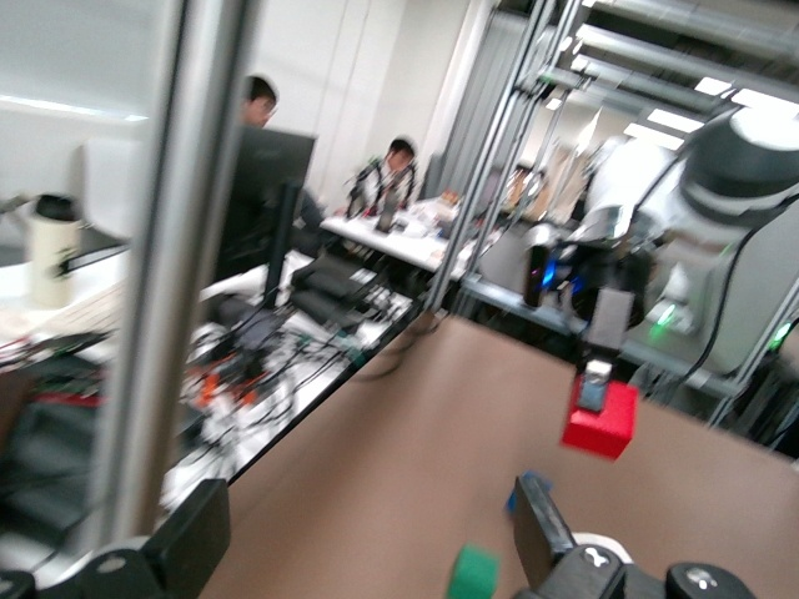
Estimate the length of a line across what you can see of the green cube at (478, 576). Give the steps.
Real span ~ 5.0 cm
Opposite edges: (453, 570), (496, 581)
Span in the image = sqrt((496 - 453)**2 + (581 - 570)**2) = 44 px
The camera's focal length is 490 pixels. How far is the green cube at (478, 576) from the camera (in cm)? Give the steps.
Depth = focal length * real span / span in the image = 490 * 5.0 / 44 = 55.7 cm
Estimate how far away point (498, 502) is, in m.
0.777
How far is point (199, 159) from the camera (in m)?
0.219
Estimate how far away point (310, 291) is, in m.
1.255
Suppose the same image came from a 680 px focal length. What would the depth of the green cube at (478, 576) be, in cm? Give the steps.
Depth = focal length * real span / span in the image = 680 * 5.0 / 44 = 77.3 cm
